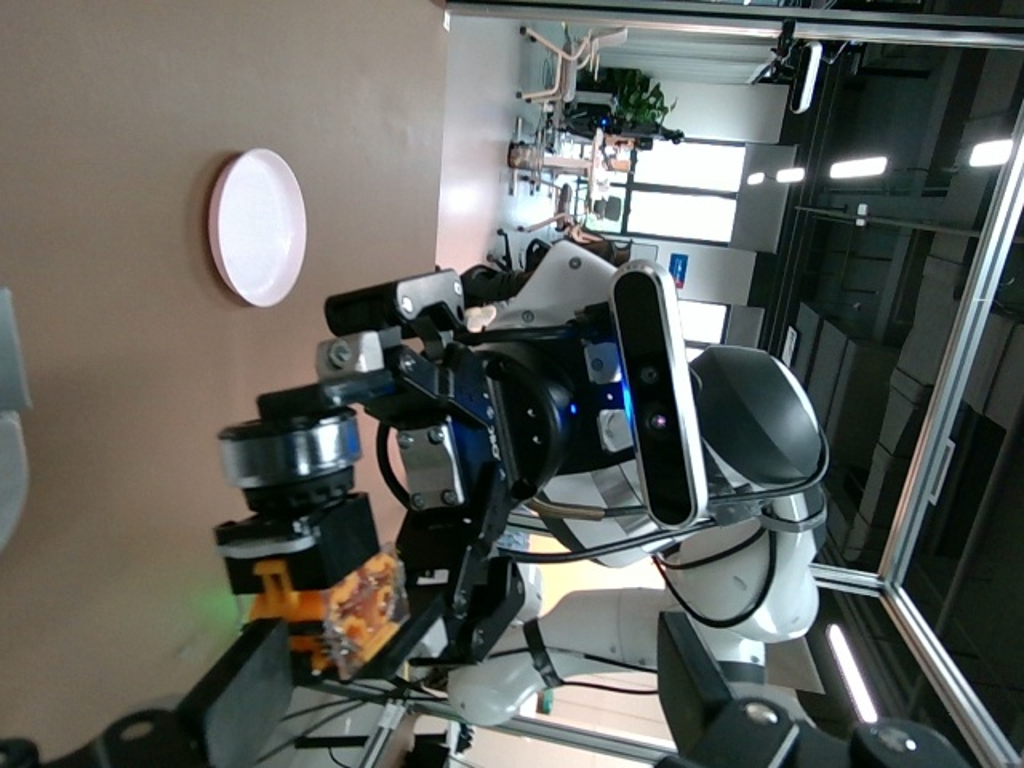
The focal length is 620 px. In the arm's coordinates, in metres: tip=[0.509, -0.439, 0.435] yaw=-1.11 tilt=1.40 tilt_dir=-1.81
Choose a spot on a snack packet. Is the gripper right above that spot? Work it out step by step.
Snack packet: at (328, 596)
Where the gripper would land: (406, 611)
Error right in the image ≈ -0.016 m
Error up in the image ≈ 0.037 m
Image right, in the arm's axes = (cos(yaw), sin(yaw)) = (cos(-1.11), sin(-1.11)) = (0.445, -0.896)
Image up, in the arm's axes = (-sin(yaw), cos(yaw)) = (0.896, 0.445)
Move = error right · image right + error up · image up = -0.016 · (0.445, -0.896) + 0.037 · (0.896, 0.445) = (0.026, 0.031) m
Goal = tip + move = (0.509, -0.439) + (0.026, 0.031) = (0.535, -0.408) m
Length of the move = √(0.026² + 0.031²) = 0.040 m
Lined up (within 0.02 m)? 0.040 ≥ 0.02, so no
